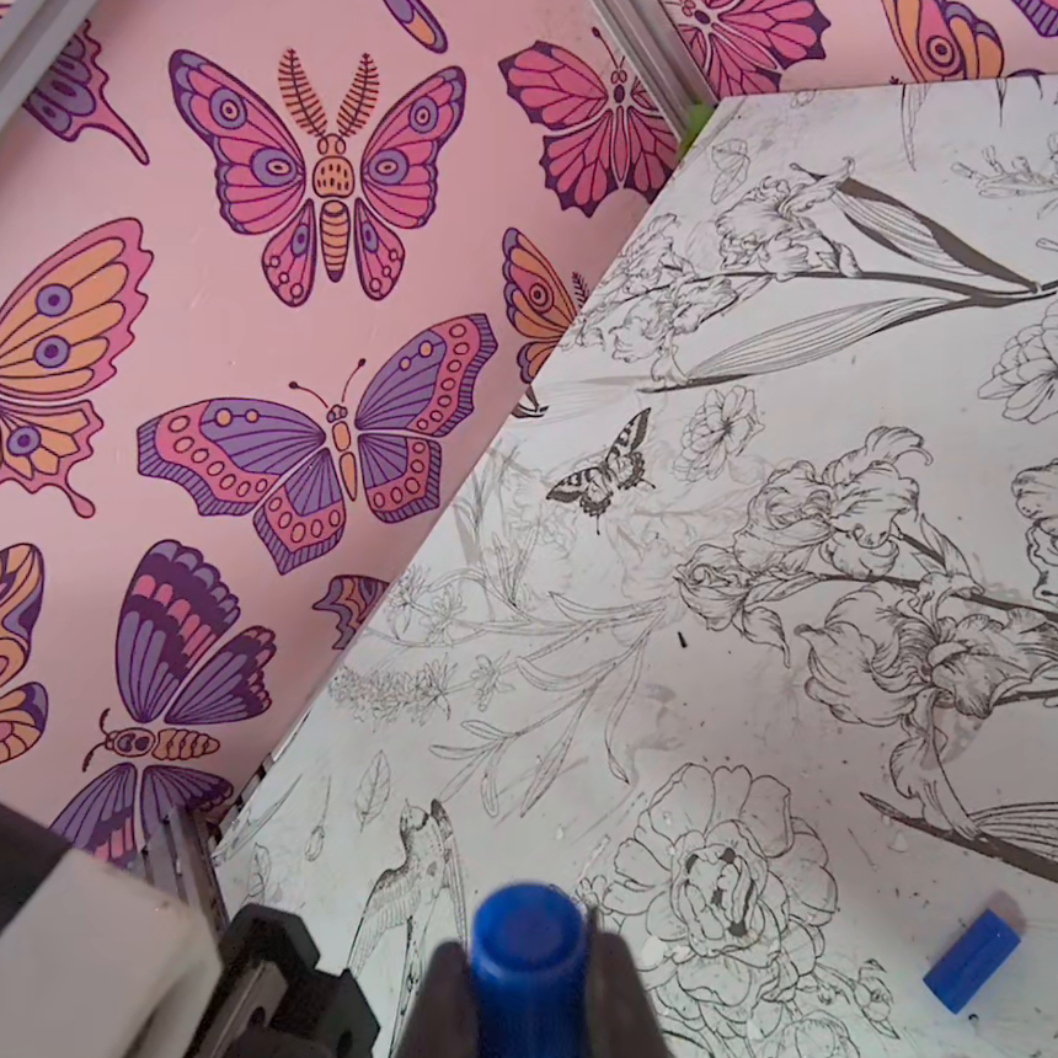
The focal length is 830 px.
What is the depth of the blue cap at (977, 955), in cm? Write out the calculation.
Real size ≈ 3.4 cm
Opposite edges: (938, 998), (1007, 924)
Size in the image = √((1007 - 938)² + (998 - 924)²) = 101 px
Distance = focal length × real size / size in the image = 830 × 3.4 / 101 = 27.9 cm
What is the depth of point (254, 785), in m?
0.667
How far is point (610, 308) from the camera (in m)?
0.647
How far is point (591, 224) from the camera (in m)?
0.738
